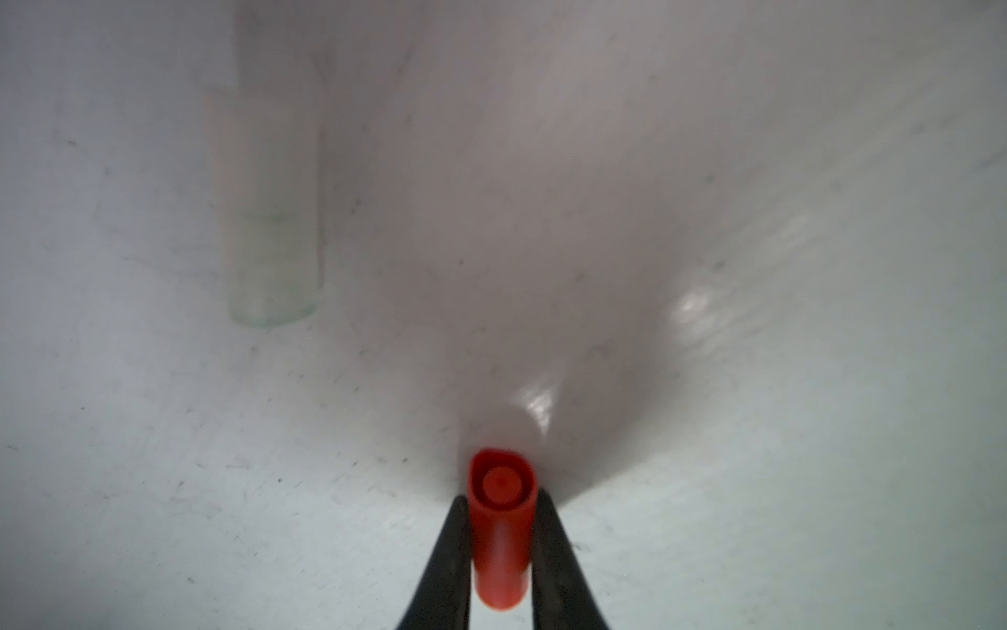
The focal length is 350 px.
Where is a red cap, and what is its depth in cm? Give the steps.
Location: (501, 475)
Edges: (472, 527), (531, 533)
Size in pixels = √((531 - 472)² + (533 - 527)²) = 59 px
Physical size ≈ 1.4 cm
Distance from the camera = focal length · physical size / size in pixels = 350 · 1.4 / 59 = 8.3 cm
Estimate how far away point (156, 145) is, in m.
0.06
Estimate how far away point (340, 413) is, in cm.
8.8
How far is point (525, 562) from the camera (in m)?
0.09
